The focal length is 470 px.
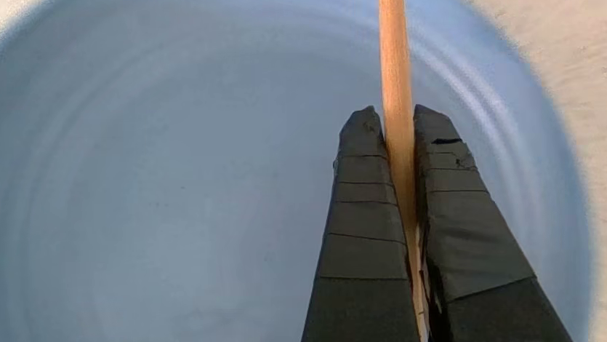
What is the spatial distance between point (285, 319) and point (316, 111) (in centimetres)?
7.5

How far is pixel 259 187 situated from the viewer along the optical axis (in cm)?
17.7

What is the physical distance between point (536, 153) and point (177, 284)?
14.0 centimetres

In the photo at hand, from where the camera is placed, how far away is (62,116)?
169 mm

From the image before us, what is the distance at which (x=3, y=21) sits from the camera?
178 millimetres

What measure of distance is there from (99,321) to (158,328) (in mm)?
19

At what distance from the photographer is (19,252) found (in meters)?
0.166

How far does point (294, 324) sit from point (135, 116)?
0.092 meters

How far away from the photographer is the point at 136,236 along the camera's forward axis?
0.174 metres

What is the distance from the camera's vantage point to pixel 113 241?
17.3 centimetres

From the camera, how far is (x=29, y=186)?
0.550ft

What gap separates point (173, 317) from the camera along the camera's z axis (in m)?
0.173

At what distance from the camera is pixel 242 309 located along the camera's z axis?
0.174 meters

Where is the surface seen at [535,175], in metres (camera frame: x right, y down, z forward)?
(0.088, 0.002, 0.172)

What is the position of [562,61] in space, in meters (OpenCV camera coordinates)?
(0.102, -0.043, 0.174)

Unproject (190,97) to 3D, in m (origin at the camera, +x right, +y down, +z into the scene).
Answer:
(-0.040, -0.027, 0.175)

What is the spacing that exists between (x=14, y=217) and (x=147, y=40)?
0.072 m

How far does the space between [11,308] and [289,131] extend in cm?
10.6
